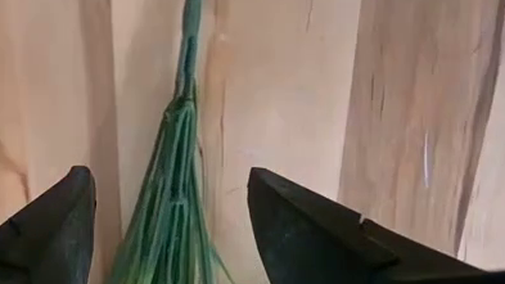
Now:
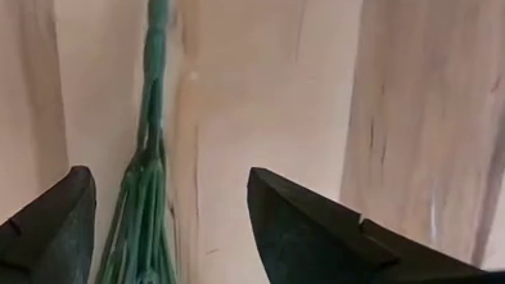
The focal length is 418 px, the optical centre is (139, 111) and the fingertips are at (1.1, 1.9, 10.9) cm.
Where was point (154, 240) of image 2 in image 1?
[186, 171]
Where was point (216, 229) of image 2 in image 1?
[238, 169]
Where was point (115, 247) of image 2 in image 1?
[153, 176]
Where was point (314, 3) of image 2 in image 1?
out of view
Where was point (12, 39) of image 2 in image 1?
[75, 7]
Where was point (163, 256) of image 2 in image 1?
[193, 185]
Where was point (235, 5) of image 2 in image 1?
out of view
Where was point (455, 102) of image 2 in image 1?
[443, 61]
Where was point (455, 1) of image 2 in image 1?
out of view
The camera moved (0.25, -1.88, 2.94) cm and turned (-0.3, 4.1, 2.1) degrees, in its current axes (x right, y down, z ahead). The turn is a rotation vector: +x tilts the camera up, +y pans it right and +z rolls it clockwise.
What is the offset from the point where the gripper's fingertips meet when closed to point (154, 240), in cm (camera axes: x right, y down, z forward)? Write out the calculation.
Same point in image 1: (186, 171)
Lens distortion: small
Without the rotation = (186, 171) rotated by (0.3, -4.1, -2.1) degrees = (158, 167)
Parallax in y = 167 − 240 = -73 px
Pixels from centre = 167 − 111 = 56 px
Depth = (focal length × move down − pixels from centre × move ahead) ÷ parallax = (418 × (-1.88) − 56 × 2.94) ÷ (-73) = (-785.84 − 164.64) ÷ (-73) = -950.48 ÷ (-73) = 13.0 cm
Right of the camera = (x − centre x) × depth ÷ focal length = (154 − 139) × 13.0 ÷ 418 = 0.5 cm
Down from the camera = (y − centre y) × depth ÷ focal length = (240 − 111) × 13.0 ÷ 418 = 4.0 cm
From the fingertips = (right, down, depth) − fingertips = (0.5, 4.0, 13.0) − (1.1, 1.9, 10.9) = (-0.6, 2.1, 2.1) cm
Between the fingers? no
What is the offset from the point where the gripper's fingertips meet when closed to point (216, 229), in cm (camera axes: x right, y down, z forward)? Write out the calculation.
Same point in image 1: (238, 169)
Lens distortion: small
Without the rotation = (238, 169) rotated by (0.3, -4.1, -2.1) degrees = (209, 163)
Parallax in y = 163 − 229 = -66 px
Pixels from centre = 163 − 111 = 52 px
Depth = (focal length × move down − pixels from centre × move ahead) ÷ parallax = (418 × (-1.88) − 52 × 2.94) ÷ (-66) = (-785.84 − 152.88) ÷ (-66) = -938.72 ÷ (-66) = 14.2 cm
Right of the camera = (x − centre x) × depth ÷ focal length = (216 − 139) × 14.2 ÷ 418 = 2.6 cm
Down from the camera = (y − centre y) × depth ÷ focal length = (229 − 111) × 14.2 ÷ 418 = 4.0 cm
From the fingertips = (right, down, depth) − fingertips = (2.6, 4.0, 14.2) − (1.1, 1.9, 10.9) = (1.5, 2.1, 3.3) cm
Between the fingers? no
